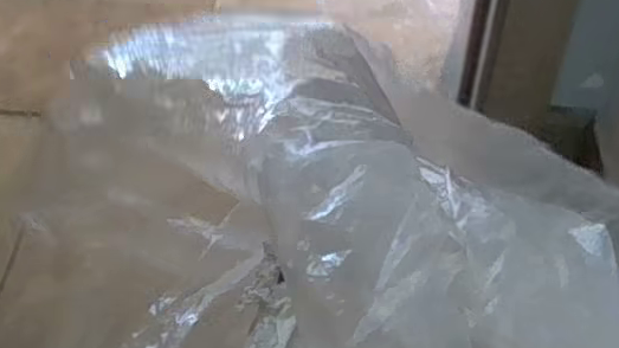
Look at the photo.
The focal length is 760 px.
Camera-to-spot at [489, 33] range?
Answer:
~0.884 meters
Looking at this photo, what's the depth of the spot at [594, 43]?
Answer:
~0.873 meters
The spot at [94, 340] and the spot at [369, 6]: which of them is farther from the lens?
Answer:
the spot at [369, 6]
